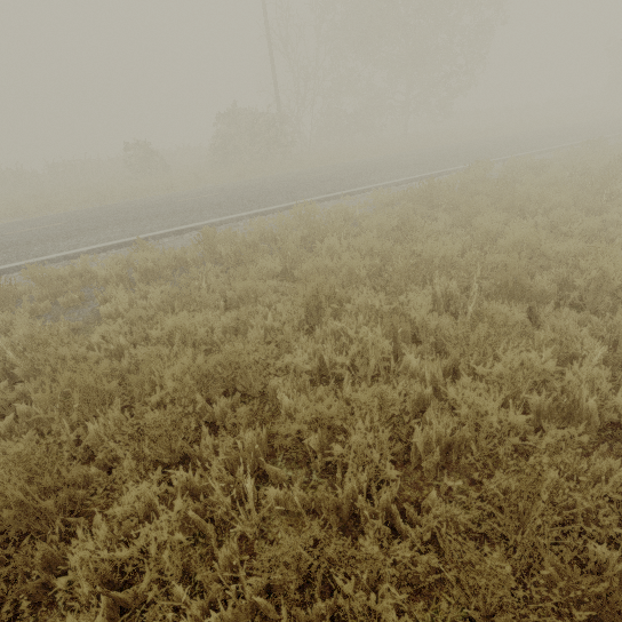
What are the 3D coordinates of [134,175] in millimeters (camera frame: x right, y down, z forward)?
(-11270, -8576, 23878)

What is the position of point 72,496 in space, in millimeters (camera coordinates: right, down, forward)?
(-1843, 1442, 2755)

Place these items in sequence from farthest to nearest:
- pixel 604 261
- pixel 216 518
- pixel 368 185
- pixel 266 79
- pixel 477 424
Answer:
pixel 266 79 > pixel 368 185 > pixel 604 261 > pixel 477 424 > pixel 216 518

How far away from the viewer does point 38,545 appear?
2.22 m

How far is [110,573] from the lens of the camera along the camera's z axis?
215 centimetres

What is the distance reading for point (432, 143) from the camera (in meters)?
25.7

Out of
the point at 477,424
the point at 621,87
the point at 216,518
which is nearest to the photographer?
the point at 216,518

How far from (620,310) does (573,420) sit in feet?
5.23

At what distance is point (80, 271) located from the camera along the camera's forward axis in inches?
268

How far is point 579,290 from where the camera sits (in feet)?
15.6

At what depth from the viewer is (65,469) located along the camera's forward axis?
9.05ft

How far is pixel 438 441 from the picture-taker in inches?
110

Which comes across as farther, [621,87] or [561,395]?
[621,87]

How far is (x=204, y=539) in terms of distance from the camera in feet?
7.95

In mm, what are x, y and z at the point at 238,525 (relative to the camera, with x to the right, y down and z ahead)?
(-475, 1409, 2324)

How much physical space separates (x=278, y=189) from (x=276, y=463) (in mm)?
11587

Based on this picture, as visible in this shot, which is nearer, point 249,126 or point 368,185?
point 368,185

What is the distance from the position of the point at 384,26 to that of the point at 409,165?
1411 cm

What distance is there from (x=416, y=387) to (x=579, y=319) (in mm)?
2356

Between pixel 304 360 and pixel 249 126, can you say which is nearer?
pixel 304 360

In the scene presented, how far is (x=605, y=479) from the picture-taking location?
2376mm

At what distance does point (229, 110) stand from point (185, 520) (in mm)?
24638
